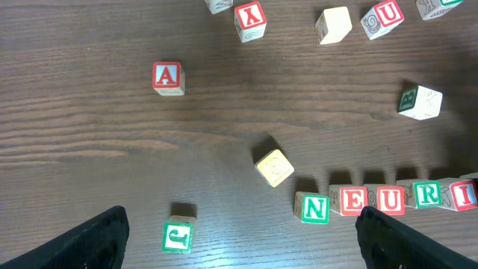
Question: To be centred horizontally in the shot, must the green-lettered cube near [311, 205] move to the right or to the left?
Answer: left

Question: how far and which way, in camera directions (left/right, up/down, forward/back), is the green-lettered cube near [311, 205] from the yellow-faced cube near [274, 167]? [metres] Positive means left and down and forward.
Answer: -0.039, +0.040, -0.003

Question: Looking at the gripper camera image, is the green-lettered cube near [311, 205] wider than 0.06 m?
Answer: No

